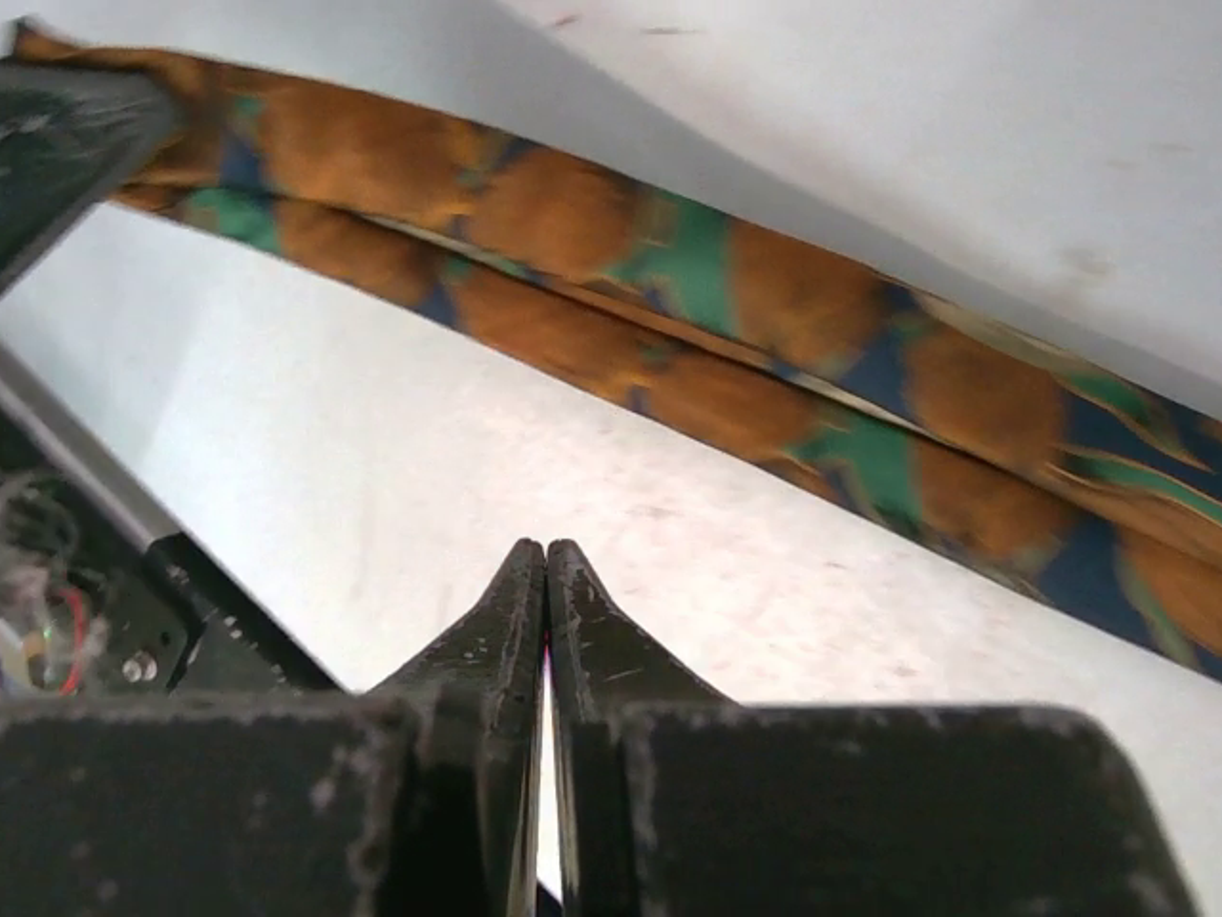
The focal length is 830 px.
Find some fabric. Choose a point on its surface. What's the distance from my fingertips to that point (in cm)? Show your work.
Where the fingertips would meet: at (543, 558), depth ≈ 14.9 cm
Fabric: at (1116, 505), depth ≈ 18.9 cm
Ahead = object depth − fingertip depth = 18.9 − 14.9 = 4.0 cm
Right of the fingertips ≈ 13.3 cm
Down from the fingertips ≈ -0.7 cm
Straight-line distance = √(ahead² + right² + down²) = √(4.0² + 13.3² + (-0.7)²) = 13.9 cm
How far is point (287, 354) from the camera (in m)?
0.305
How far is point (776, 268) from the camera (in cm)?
20.7
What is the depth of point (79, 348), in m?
0.356
